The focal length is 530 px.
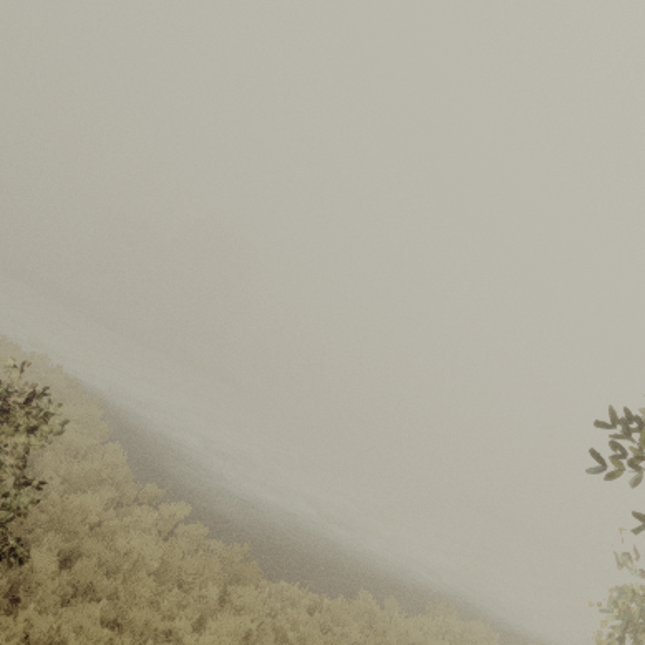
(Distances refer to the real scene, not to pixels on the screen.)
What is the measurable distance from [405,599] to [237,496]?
220 inches

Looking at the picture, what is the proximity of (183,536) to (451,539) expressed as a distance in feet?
74.5

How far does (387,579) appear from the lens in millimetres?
13652

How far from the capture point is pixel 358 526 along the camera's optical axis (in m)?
19.1

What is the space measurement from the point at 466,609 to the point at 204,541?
9.12 m

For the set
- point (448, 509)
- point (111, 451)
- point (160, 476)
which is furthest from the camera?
point (448, 509)

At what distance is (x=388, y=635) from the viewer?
8003 millimetres

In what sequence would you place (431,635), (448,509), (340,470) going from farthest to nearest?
(448,509)
(340,470)
(431,635)

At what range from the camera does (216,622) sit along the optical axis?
6.39 meters

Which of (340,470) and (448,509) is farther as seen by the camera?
(448,509)

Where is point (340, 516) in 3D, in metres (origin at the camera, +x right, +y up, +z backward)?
(0.70, -7.45, -19.38)

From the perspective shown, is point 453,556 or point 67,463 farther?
point 453,556

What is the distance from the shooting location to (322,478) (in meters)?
27.5

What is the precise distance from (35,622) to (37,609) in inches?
21.5

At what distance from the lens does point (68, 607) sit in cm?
598

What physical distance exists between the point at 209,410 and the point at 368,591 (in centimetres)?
2170

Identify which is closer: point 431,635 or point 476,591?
point 431,635
